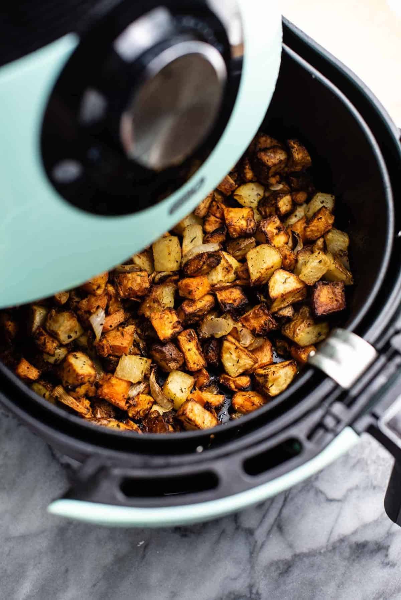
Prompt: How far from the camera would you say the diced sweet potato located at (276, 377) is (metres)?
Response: 0.459 m.

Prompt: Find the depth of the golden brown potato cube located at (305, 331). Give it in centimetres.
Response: 47.0 cm.

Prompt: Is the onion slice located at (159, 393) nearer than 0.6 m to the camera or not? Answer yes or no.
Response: Yes.

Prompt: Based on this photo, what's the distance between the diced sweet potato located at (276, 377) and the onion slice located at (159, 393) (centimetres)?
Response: 6.4 cm.

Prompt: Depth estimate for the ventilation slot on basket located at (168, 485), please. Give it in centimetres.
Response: 40.9 cm.

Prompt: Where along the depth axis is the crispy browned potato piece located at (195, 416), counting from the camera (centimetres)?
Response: 44.2 cm.

